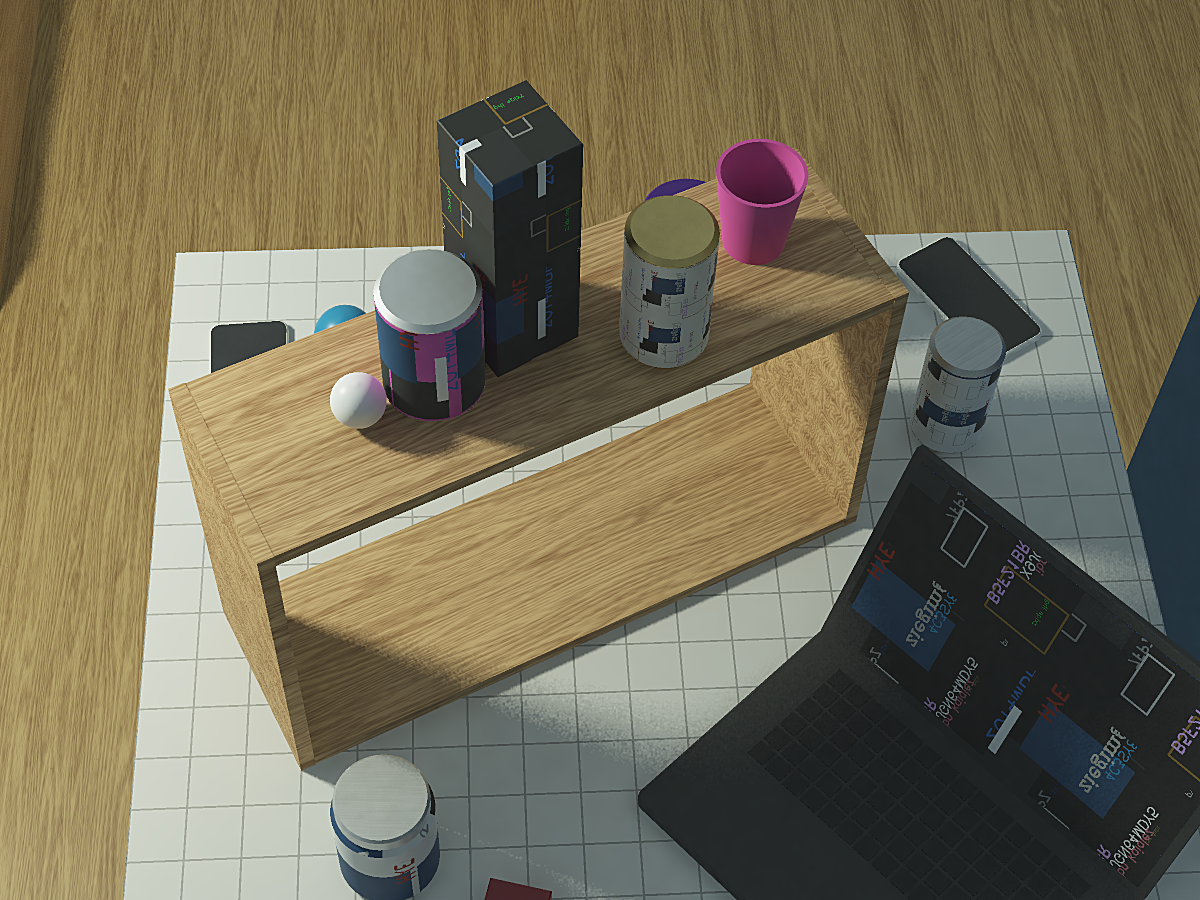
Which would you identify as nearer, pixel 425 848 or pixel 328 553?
pixel 425 848

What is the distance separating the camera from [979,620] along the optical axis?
1.62 m

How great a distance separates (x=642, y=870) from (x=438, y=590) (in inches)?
11.79

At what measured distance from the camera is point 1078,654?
156.5 centimetres

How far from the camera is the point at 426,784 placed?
1532 millimetres

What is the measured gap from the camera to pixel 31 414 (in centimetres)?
273.5

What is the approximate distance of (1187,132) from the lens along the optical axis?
10.111 ft

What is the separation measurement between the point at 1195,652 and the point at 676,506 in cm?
69.3

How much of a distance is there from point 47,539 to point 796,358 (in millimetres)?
1246

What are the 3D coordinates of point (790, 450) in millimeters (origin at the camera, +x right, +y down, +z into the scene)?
(170, 0, 1833)

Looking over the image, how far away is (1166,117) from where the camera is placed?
3099 mm

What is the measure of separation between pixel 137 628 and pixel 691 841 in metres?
1.14

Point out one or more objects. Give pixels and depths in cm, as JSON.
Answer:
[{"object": "can", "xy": [431, 334], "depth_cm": 138.1}]

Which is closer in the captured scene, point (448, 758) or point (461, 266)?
point (461, 266)

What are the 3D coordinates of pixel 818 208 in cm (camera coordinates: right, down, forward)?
(16.9, -18.7, 159.3)

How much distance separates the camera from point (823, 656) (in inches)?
67.49

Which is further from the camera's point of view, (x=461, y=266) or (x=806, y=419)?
(x=806, y=419)

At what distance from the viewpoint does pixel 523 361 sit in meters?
1.50
